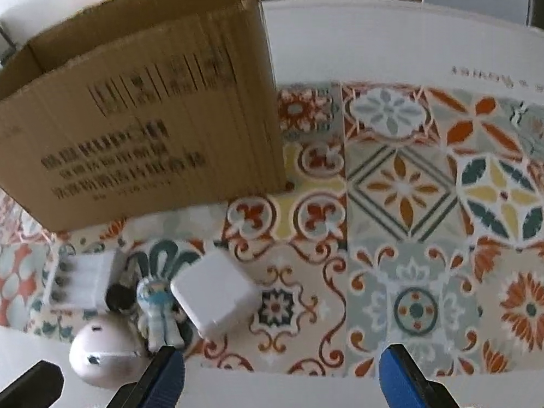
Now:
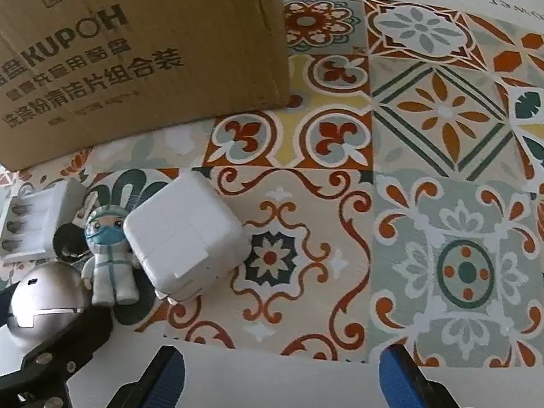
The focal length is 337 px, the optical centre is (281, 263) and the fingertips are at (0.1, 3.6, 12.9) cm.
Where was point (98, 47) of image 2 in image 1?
[143, 148]
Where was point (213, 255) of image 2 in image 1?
[238, 308]
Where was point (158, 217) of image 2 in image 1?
[198, 284]
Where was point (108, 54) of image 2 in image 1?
[150, 153]
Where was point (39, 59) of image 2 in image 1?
[92, 151]
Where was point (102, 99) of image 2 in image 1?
[140, 184]
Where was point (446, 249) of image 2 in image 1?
[400, 295]
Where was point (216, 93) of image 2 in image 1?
[230, 183]
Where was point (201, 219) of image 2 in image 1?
[229, 284]
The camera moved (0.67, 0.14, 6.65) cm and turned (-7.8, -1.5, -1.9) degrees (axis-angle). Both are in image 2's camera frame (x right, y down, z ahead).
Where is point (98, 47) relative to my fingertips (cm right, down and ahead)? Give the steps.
In image 1: (143, 148)
Lens distortion: too large to triangulate
Depth by eye ≈ 12.0 cm
Right of the camera ≈ -8.9 cm
Down from the camera ≈ -10.5 cm
Offset = (right, down, depth) − fingertips = (-8.9, -10.5, 12.0) − (0.1, 3.6, 12.9) = (-9.0, -14.1, -0.9) cm
Is that point where the fingertips would close? no
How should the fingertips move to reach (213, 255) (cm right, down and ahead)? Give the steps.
In image 1: (238, 308)
Lens distortion: small
With the camera's turn undone = (238, 308) rotated by (7.8, 1.5, 1.9) degrees = (247, 261)
Disparity in x = 247 − 213 = 34 px
Pixels from centre = 247 − 281 = -34 px
Depth = (focal length × move right − pixels from centre × move ahead) / disparity = (337 × 0.67 − (-34) × 6.65) / 34 = (225.79 − (-226.1)) / 34 = 451.89 / 34 = 13.3 cm
Right of the camera = (x − centre x) × depth / focal length = (213 − 281) × 13.3 / 337 = -2.7 cm
Down from the camera = (y − centre y) × depth / focal length = (255 − 263) × 13.3 / 337 = -0.3 cm
Offset = (right, down, depth) − fingertips = (-2.7, -0.3, 13.3) − (0.1, 3.6, 12.9) = (-2.8, -3.9, 0.4) cm
Is that point where the fingertips would close? no
